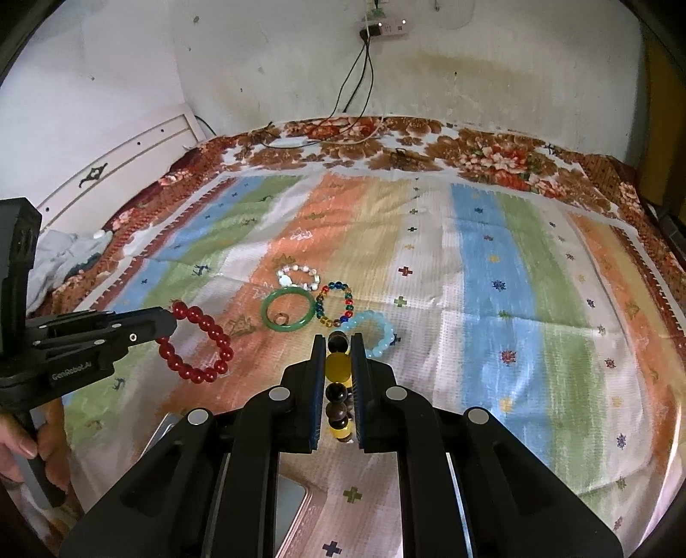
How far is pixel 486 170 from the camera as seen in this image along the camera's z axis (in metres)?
0.612

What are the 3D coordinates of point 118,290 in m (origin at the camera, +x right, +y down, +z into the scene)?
(-0.462, 0.019, 0.399)

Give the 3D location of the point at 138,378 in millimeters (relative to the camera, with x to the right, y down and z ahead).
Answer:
(-270, 129, 254)

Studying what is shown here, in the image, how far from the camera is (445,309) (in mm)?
309

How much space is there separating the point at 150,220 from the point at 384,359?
729mm

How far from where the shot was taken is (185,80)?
2.750ft

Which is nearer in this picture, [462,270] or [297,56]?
[462,270]

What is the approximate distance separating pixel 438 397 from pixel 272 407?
21.6 cm

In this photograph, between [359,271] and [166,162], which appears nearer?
[359,271]

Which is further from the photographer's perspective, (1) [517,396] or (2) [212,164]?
(2) [212,164]

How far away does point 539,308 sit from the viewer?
29.1 centimetres

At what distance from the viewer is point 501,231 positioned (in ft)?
1.390

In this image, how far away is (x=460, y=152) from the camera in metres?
0.681

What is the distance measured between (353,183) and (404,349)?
0.436 meters

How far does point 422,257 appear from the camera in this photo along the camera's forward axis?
1.256ft

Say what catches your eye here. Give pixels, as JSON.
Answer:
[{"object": "red bead bracelet", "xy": [198, 344]}]

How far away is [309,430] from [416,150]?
2.653ft

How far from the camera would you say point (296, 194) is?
1.895 ft
